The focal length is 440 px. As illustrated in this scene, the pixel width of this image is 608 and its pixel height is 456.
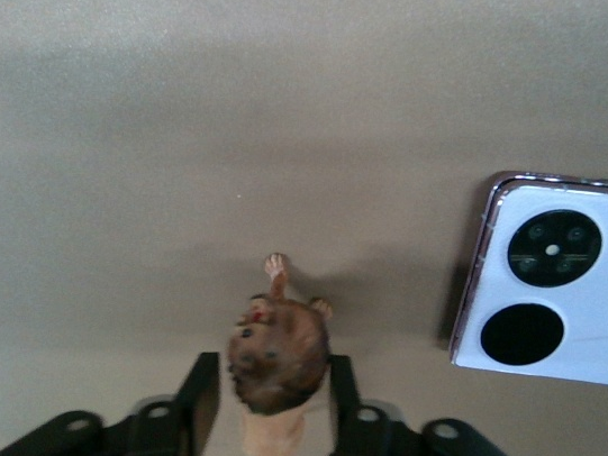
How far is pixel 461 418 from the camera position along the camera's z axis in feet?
0.70

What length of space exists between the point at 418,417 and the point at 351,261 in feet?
0.31

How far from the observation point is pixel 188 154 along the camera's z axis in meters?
0.17

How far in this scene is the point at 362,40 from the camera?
0.15m

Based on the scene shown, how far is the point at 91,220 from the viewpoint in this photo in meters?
0.19

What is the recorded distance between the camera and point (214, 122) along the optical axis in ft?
0.54

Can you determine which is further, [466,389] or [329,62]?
[466,389]

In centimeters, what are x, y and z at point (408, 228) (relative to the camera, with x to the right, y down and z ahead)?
(4.2, 0.0, 17.5)

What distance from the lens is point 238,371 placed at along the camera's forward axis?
4.90 inches

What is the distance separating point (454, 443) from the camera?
0.10m

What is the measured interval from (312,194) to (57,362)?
17.0cm

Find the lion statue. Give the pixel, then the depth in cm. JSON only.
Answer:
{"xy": [279, 350], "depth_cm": 12.4}

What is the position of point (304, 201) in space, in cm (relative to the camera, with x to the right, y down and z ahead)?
(0.0, -1.1, 17.5)

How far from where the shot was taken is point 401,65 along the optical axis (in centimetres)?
15.0

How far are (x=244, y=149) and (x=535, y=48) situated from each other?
0.349 feet

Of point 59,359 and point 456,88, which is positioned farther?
point 59,359

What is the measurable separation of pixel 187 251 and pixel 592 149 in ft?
0.53

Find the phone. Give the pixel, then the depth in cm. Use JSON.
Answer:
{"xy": [555, 283], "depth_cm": 16.2}

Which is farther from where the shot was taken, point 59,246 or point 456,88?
point 59,246
